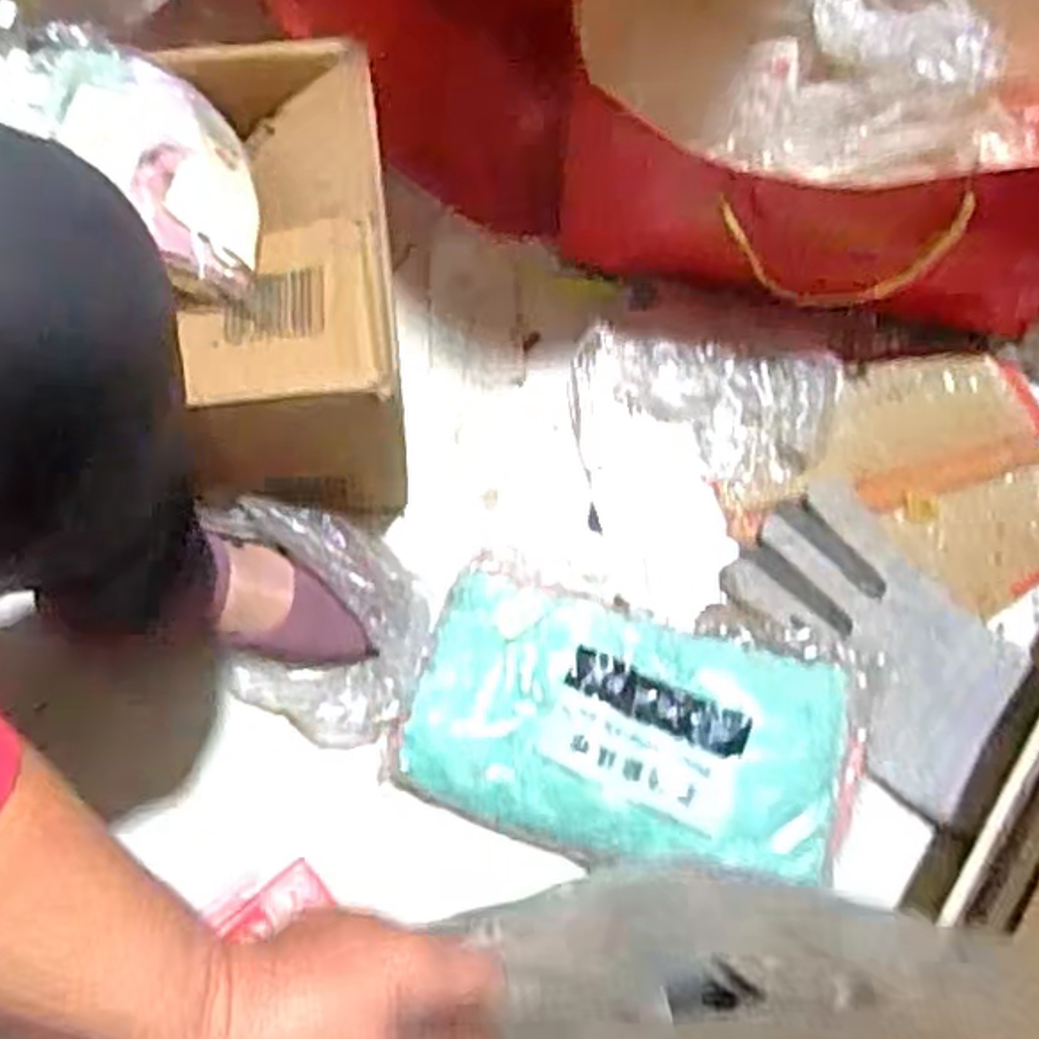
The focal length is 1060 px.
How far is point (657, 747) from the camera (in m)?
0.599
